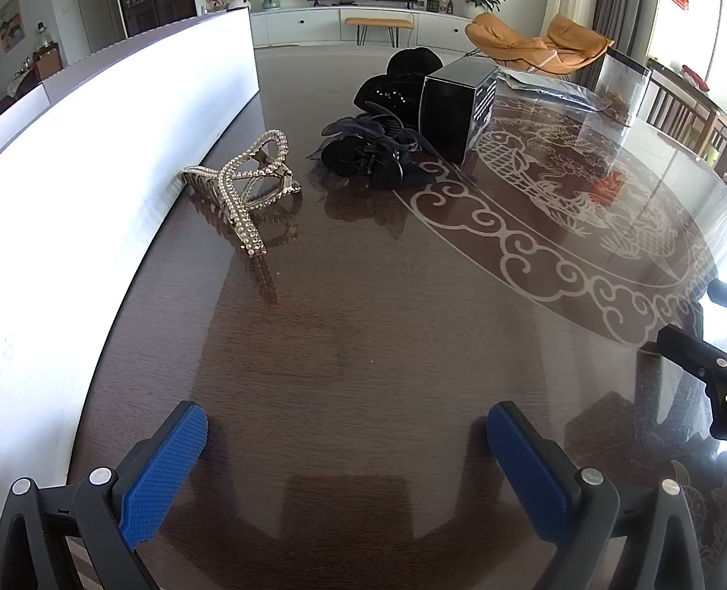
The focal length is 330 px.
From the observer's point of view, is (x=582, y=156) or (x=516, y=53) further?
(x=516, y=53)

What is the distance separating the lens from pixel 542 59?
1.273 meters

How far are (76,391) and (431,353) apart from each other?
0.501 ft

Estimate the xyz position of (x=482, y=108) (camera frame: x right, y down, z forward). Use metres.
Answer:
(0.087, -0.134, 0.203)

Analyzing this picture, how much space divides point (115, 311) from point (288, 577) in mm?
139

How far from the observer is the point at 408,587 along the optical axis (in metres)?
0.077

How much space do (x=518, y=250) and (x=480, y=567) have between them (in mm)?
150

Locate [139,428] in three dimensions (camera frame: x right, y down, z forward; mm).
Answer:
(-88, 52, 102)

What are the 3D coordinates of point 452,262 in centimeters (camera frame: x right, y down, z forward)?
(4.3, -1.6, 15.7)

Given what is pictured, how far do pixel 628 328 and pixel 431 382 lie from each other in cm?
12.2

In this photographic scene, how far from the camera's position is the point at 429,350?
0.130 m

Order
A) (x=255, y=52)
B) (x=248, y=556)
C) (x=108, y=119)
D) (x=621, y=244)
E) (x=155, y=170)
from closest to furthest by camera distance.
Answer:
(x=248, y=556), (x=108, y=119), (x=155, y=170), (x=621, y=244), (x=255, y=52)

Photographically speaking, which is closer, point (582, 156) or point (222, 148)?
point (222, 148)

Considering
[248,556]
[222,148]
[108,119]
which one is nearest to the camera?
[248,556]

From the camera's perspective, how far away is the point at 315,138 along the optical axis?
0.225 metres

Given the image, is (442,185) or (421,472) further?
(442,185)

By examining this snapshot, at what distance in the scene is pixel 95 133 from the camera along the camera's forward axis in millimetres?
98

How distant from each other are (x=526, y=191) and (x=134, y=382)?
249 mm

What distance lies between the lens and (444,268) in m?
0.154

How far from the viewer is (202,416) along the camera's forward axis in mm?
101

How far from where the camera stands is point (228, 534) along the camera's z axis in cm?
8.4

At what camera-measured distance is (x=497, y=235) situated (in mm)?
171

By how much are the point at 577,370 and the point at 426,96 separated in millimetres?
178
